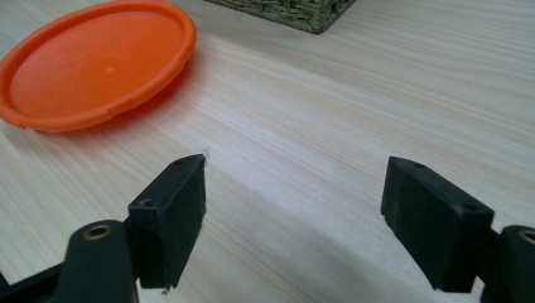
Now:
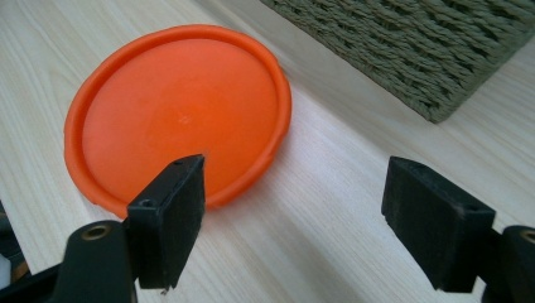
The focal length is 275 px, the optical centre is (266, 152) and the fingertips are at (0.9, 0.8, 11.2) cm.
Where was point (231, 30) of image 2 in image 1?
[146, 0]
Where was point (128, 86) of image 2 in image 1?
[54, 54]
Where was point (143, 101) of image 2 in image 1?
[69, 63]
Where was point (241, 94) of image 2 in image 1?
[157, 42]
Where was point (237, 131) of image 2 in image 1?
[155, 65]
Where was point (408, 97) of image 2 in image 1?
[292, 20]
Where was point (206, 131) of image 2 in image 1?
[129, 73]
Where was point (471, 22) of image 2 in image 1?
out of view
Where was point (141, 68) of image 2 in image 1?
[67, 40]
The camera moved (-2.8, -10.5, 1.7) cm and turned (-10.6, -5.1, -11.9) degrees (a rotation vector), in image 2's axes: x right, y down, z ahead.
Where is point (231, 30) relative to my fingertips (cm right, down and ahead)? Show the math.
Match in image 1: (146, 0)
Lens distortion: small
Corrected for the turn = (146, 0) rotated by (10.6, 5.1, 11.9) degrees = (202, -91)
Parallax in y = -91 − 30 = -121 px
Pixels from centre = -91 − 152 = -243 px
Depth = (focal length × move down − pixels from centre × move ahead) / parallax = (275 × (-10.5) − (-243) × 1.7) / (-121) = (-2887.5 − (-413.1)) / (-121) = -2474.4 / (-121) = 20.4 cm
Right of the camera = (x − centre x) × depth / focal length = (231 − 266) × 20.4 / 275 = -2.6 cm
Down from the camera = (y − centre y) × depth / focal length = (30 − 152) × 20.4 / 275 = -9.1 cm
From the fingertips = (right, down, depth) − fingertips = (-2.6, -9.1, 20.4) − (0.9, 0.8, 11.2) = (-3.5, -9.9, 9.2) cm
Is that point where the fingertips would close? no
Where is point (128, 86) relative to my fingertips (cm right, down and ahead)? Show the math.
Match in image 1: (54, 54)
Lens distortion: small
Corrected for the turn = (54, 54) rotated by (10.6, 5.1, 11.9) degrees = (102, -42)
Parallax in y = -42 − 86 = -128 px
Pixels from centre = -42 − 152 = -194 px
Depth = (focal length × move down − pixels from centre × move ahead) / parallax = (275 × (-10.5) − (-194) × 1.7) / (-128) = (-2887.5 − (-329.8)) / (-128) = -2557.7 / (-128) = 20.0 cm
Right of the camera = (x − centre x) × depth / focal length = (128 − 266) × 20.0 / 275 = -10.0 cm
Down from the camera = (y − centre y) × depth / focal length = (86 − 152) × 20.0 / 275 = -4.8 cm
From the fingertips = (right, down, depth) − fingertips = (-10.0, -4.8, 20.0) − (0.9, 0.8, 11.2) = (-10.9, -5.6, 8.8) cm
Is that point where the fingertips would close? no
